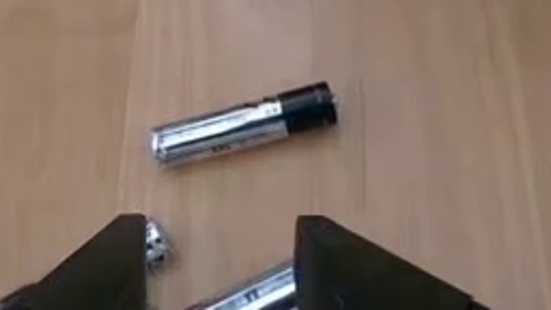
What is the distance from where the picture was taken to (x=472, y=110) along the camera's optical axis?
16.3 cm

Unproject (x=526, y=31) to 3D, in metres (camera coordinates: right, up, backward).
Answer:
(0.056, 0.029, -0.168)

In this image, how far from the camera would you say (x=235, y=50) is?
0.175 m

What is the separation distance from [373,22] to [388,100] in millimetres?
21

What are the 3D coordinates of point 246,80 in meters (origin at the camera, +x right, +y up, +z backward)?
(-0.008, 0.018, -0.172)

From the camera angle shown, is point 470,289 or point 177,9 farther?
point 177,9

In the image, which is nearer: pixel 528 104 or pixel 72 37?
pixel 528 104

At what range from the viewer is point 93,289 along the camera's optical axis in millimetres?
76

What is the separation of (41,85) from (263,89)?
59 mm

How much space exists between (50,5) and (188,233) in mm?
79

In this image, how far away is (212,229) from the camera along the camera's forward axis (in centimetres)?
15.9

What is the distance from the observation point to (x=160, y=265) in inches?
6.18

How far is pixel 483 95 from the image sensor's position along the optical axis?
164 mm

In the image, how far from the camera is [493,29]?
0.169 m

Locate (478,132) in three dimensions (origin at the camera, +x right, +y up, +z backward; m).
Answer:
(0.044, 0.005, -0.161)

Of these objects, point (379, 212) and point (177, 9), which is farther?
point (177, 9)

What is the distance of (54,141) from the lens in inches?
6.74

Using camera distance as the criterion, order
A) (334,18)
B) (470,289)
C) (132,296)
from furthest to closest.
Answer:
1. (334,18)
2. (470,289)
3. (132,296)

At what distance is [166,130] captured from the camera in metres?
0.161

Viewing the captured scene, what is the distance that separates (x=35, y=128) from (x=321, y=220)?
9.6 centimetres

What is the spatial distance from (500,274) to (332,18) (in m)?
0.070

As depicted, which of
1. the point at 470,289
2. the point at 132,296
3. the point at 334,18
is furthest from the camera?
the point at 334,18

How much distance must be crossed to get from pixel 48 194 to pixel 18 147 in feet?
0.054
